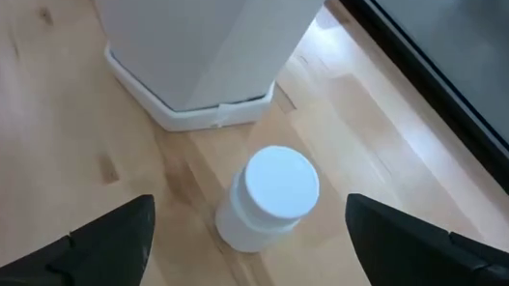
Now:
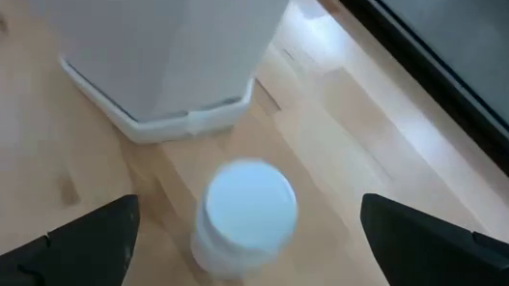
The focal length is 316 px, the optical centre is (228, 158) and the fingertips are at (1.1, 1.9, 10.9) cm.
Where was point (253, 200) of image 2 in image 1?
[285, 179]
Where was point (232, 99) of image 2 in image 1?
[257, 95]
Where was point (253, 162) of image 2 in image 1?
[284, 149]
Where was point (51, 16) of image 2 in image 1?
[113, 13]
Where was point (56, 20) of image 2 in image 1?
[117, 17]
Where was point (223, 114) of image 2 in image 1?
[248, 109]
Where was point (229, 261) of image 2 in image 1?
[258, 232]
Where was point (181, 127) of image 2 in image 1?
[210, 118]
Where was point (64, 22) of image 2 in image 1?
[124, 19]
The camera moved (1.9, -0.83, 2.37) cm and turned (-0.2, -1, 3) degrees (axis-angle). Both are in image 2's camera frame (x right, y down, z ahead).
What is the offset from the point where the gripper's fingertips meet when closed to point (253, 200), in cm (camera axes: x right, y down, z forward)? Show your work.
In image 1: (285, 179)
Lens distortion: small
Without the rotation = (285, 179) rotated by (0.2, 1, -3) degrees = (292, 175)
Disparity in x = 292 - 253 = 39 px
Pixels from centre = 292 - 228 = 64 px
Depth = (focal length * move right - pixels from centre * move ahead) / disparity = (316 * 1.9 - 64 * 2.37) / 39 = (600.4 - 151.68) / 39 = 448.72 / 39 = 11.5 cm
Right of the camera = (x - centre x) * depth / focal length = (253 - 228) * 11.5 / 316 = 0.9 cm
Down from the camera = (y - centre y) * depth / focal length = (200 - 158) * 11.5 / 316 = 1.5 cm
Offset = (right, down, depth) - fingertips = (0.9, 1.5, 11.5) - (1.1, 1.9, 10.9) = (-0.2, -0.4, 0.6) cm
Between the fingers? maybe
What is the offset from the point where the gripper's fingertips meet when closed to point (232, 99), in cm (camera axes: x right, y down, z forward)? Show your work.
In image 1: (257, 95)
Lens distortion: small
Without the rotation = (257, 95) rotated by (0.2, 1, -3) degrees = (259, 92)
Disparity in x = 259 - 232 = 27 px
Pixels from centre = 259 - 228 = 31 px
Depth = (focal length * move right - pixels from centre * move ahead) / disparity = (316 * 1.9 - 31 * 2.37) / 27 = (600.4 - 73.47) / 27 = 526.93 / 27 = 19.5 cm
Right of the camera = (x - centre x) * depth / focal length = (232 - 228) * 19.5 / 316 = 0.2 cm
Down from the camera = (y - centre y) * depth / focal length = (99 - 158) * 19.5 / 316 = -3.6 cm
Offset = (right, down, depth) - fingertips = (0.2, -3.6, 19.5) - (1.1, 1.9, 10.9) = (-0.9, -5.5, 8.6) cm
Between the fingers? no
